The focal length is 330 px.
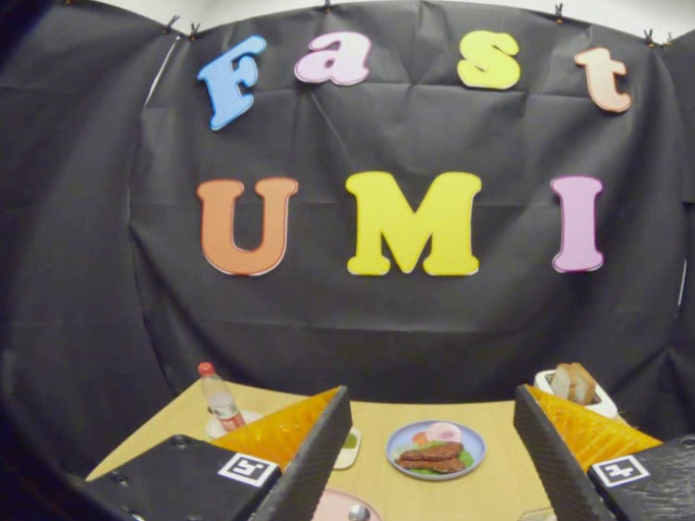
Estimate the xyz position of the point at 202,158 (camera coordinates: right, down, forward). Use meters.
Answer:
(-0.499, -0.361, 0.956)

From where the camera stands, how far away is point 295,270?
0.91 m

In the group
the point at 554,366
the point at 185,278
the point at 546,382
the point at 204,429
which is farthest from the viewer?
the point at 185,278

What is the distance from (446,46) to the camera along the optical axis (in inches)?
30.16

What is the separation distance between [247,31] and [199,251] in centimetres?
93.8

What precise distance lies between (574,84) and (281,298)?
114.7cm

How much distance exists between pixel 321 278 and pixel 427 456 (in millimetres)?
572

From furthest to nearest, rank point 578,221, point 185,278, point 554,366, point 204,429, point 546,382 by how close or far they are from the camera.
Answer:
1. point 185,278
2. point 554,366
3. point 578,221
4. point 204,429
5. point 546,382

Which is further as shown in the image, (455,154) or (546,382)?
(455,154)

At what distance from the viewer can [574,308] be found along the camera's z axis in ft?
2.48

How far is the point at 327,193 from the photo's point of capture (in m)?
0.88

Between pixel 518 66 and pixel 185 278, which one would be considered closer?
pixel 518 66

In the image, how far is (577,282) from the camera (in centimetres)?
74.5

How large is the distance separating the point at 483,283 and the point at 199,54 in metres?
1.41

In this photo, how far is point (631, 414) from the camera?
2.230 feet

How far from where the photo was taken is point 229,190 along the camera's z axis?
939mm

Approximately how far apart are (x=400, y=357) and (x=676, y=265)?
0.89 metres

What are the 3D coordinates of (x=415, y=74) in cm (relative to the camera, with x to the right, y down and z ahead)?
(16.1, -61.8, 79.8)

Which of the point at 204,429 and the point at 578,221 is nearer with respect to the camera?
the point at 204,429

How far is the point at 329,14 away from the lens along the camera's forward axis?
32.94 inches

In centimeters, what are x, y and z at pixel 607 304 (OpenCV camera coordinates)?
(72.6, 15.9, 71.5)

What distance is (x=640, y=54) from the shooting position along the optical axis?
21.26 inches

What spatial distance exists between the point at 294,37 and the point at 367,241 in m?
0.86
